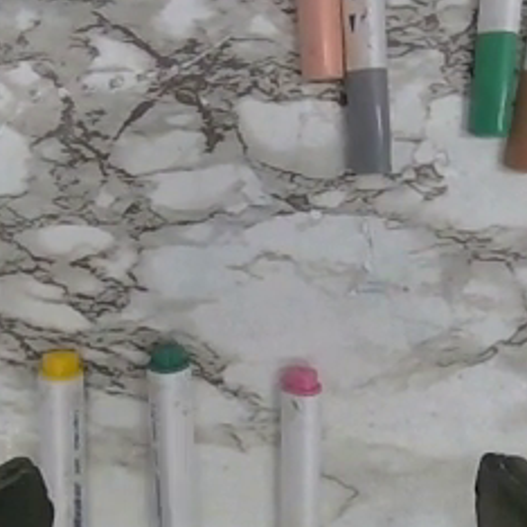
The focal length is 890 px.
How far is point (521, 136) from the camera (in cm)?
27.3
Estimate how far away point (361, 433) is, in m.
0.29
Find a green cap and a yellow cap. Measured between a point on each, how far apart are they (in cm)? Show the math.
Green cap: pixel (498, 48), depth: about 26.2 cm
Yellow cap: pixel (61, 363), depth: about 25.8 cm
Difference across the image: about 15.9 cm
Depth difference = 26.2 - 25.8 = 0.4 cm
Total distance = sqrt(difference across the image^2 + depth difference^2) = sqrt(15.9^2 + 0.4^2) = 15.9 cm
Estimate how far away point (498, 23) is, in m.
0.26
